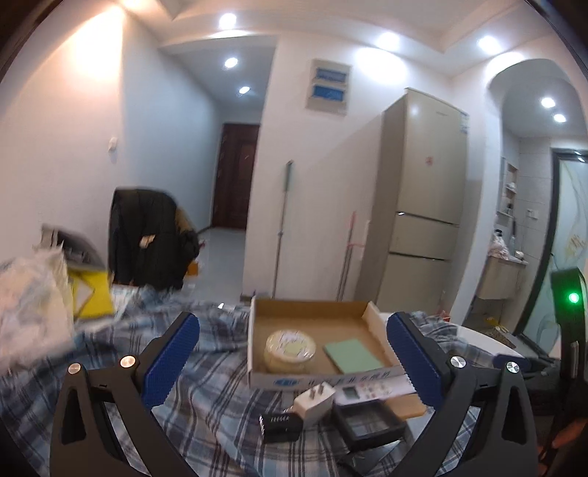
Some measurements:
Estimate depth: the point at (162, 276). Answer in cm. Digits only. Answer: 126.8
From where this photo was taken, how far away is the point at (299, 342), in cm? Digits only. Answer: 29.7
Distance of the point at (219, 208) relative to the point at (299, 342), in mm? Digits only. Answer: 4292
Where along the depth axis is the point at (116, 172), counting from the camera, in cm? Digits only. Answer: 145.2
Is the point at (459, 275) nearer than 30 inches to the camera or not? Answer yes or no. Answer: No.
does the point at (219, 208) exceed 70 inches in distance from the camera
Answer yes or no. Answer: Yes.
